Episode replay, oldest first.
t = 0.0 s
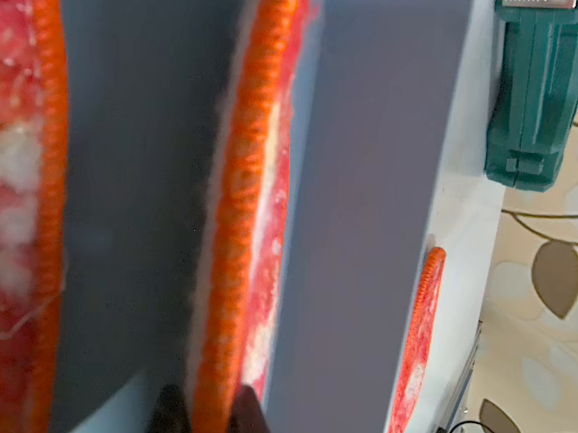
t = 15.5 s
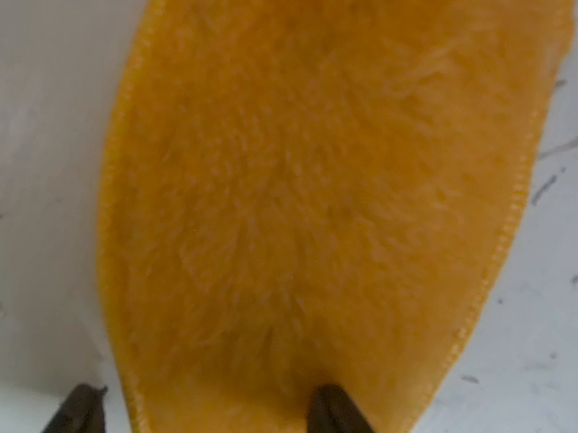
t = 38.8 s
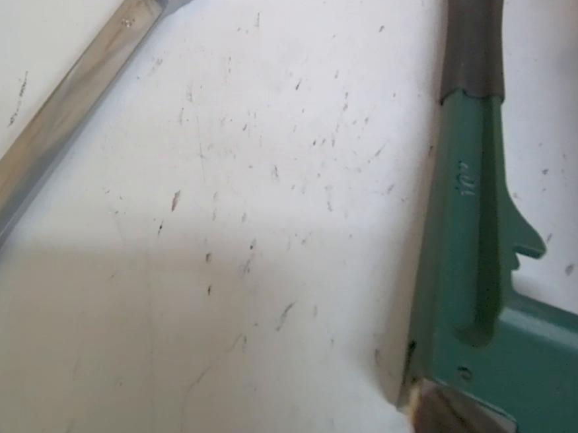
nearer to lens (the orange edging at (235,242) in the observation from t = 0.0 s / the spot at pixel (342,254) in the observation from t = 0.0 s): The orange edging at (235,242) in the observation from t = 0.0 s.
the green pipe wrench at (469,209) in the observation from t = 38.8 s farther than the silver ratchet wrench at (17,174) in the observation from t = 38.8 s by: 1.1 in.
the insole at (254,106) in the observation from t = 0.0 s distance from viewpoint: 2.9 in.
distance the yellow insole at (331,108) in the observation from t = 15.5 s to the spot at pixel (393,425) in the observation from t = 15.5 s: 3.0 in.
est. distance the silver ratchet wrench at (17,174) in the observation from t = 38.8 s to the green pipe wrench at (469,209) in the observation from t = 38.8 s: 6.5 in.
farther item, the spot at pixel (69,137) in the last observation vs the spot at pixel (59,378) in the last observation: The spot at pixel (69,137) in the last observation.
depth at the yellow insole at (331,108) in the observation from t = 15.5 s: 3.2 in.
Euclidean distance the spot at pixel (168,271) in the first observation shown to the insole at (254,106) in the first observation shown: 2.0 in.
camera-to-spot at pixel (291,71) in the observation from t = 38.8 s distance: 7.9 in.
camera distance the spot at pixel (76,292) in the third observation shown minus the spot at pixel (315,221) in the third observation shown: -1.2 in.
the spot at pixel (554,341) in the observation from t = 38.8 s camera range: 6.2 in.
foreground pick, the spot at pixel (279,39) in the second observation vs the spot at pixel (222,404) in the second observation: The spot at pixel (279,39) in the second observation.
